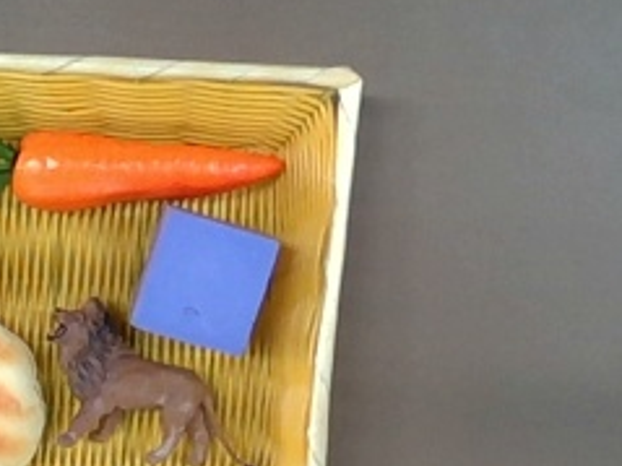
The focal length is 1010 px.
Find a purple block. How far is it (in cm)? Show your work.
Pixel: (206, 274)
Edges: (185, 340), (224, 222)
Span in the image = √((224 − 185)² + (340 − 222)²) = 124 px
Physical span ≈ 6.3 cm
Depth = focal length × physical span / span in the image = 1010 × 6.3 / 124 = 51.3 cm
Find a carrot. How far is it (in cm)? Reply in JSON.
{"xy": [55, 170], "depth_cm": 52.1}
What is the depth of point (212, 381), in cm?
56.4
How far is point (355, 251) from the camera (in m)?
0.566
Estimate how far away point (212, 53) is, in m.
0.552
